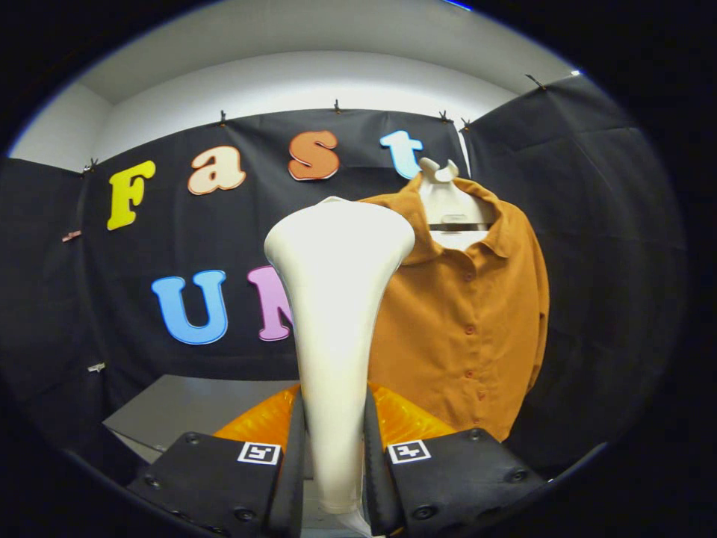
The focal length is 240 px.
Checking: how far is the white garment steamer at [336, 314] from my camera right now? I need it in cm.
Approximately 11.5 centimetres.
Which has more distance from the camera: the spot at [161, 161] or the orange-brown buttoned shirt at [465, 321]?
The spot at [161, 161].
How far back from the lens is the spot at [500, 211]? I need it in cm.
Approximately 37.0 centimetres.
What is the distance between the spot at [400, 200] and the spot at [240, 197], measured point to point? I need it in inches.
Approximately 27.4 inches.
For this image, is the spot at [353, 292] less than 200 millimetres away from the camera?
Yep.
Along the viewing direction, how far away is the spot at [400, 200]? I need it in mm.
Approximately 368 millimetres.
